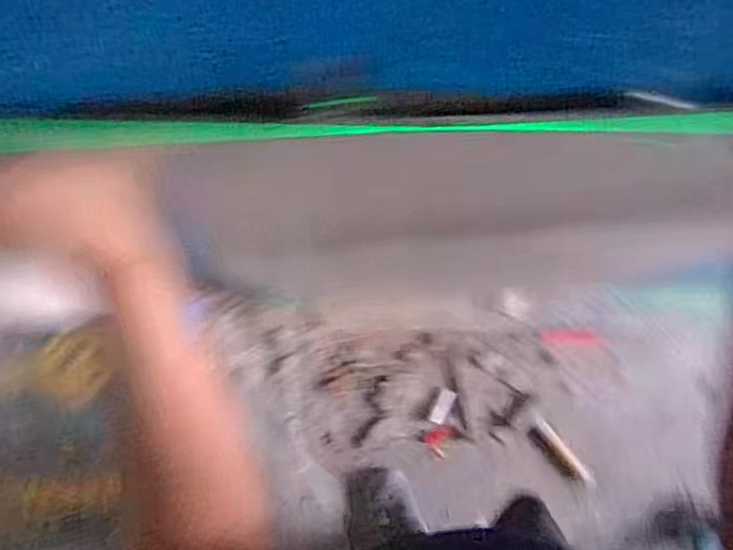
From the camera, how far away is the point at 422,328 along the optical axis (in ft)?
4.354

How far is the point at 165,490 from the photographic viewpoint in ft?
1.129

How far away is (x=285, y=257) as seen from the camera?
4.244ft

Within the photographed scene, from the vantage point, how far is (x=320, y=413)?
1.320 meters

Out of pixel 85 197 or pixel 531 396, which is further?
pixel 531 396

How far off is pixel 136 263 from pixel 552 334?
1117 mm

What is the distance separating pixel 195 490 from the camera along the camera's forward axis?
1.163ft

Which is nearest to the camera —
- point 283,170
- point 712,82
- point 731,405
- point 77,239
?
point 77,239

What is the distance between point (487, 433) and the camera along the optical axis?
1314 mm

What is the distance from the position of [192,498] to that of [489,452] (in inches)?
41.86

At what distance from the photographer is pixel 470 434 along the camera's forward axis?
1.312m

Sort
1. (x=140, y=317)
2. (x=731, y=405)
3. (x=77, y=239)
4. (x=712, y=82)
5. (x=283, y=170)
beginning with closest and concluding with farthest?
1. (x=77, y=239)
2. (x=140, y=317)
3. (x=731, y=405)
4. (x=712, y=82)
5. (x=283, y=170)

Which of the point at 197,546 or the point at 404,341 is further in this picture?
the point at 404,341

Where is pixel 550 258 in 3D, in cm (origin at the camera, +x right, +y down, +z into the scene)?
(39.8, -3.4, 127.4)

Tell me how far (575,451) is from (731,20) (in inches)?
37.89

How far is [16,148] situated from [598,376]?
1.231 m

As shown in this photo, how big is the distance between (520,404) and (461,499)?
0.808 ft

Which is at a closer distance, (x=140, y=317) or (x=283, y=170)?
(x=140, y=317)

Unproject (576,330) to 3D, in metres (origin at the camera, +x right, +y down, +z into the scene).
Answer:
(0.460, 0.123, 1.285)

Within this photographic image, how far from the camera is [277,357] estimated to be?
4.288 ft

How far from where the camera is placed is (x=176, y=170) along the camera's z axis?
1.176 metres

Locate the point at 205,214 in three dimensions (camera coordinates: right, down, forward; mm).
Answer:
(-325, -121, 1215)

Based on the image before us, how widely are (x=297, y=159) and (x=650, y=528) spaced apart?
41.99 inches
